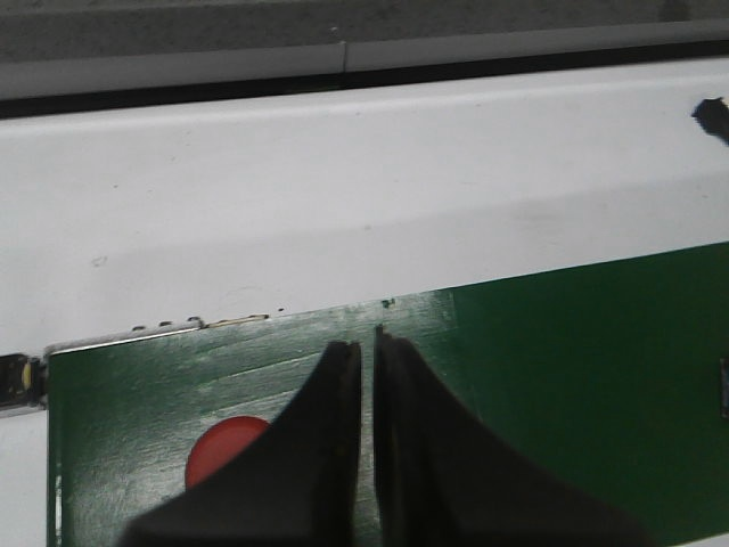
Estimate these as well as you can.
Question: i need the depth for the point at (661, 258)
Answer: 32.4 centimeters.

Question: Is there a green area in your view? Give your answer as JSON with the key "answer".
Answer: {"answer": "yes"}

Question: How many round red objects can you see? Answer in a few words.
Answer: Just one.

Question: How far off is the red round cap at (222, 448) from whoever took this picture?
Answer: 26.4 centimeters.

Question: Out of the point at (653, 408) and the point at (334, 114), which one is the farther away?
Answer: The point at (334, 114).

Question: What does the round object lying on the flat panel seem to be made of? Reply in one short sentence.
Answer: It seems to be made of plastic.

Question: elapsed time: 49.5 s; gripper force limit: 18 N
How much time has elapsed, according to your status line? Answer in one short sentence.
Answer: The elapsed time is 49.5 s.

